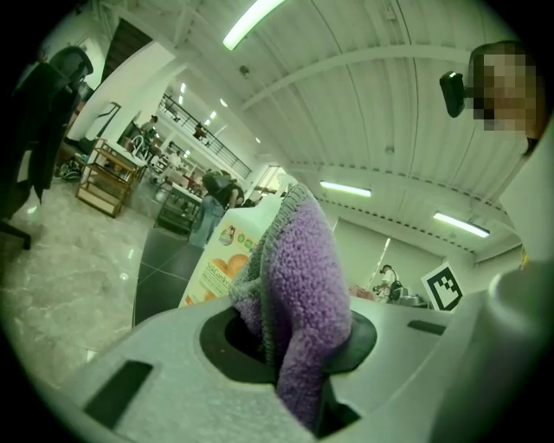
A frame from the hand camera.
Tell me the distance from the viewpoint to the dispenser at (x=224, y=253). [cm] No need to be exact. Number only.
17

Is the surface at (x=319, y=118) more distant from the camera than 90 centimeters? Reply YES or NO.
YES

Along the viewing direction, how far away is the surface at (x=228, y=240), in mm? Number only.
178

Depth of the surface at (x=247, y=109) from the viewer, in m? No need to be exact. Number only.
2.26

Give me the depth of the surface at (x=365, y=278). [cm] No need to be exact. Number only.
340

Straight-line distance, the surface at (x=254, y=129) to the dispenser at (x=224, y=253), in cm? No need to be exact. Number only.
332

